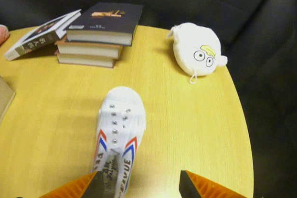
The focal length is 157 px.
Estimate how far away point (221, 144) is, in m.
0.310
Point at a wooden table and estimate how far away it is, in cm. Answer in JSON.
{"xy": [197, 128], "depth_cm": 32.5}
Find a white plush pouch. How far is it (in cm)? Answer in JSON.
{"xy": [197, 49], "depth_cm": 34.7}
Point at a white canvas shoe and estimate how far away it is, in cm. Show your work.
Pixel: (118, 128)
Endpoints: (96, 145), (137, 150)
Span in the image = sqrt((137 - 96)^2 + (150 - 145)^2) = 41 px
Physical span ≈ 6.6 cm
Depth = focal length * physical span / span in the image = 157 * 6.6 / 41 = 25.3 cm
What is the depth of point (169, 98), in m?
0.355
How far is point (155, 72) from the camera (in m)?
0.395
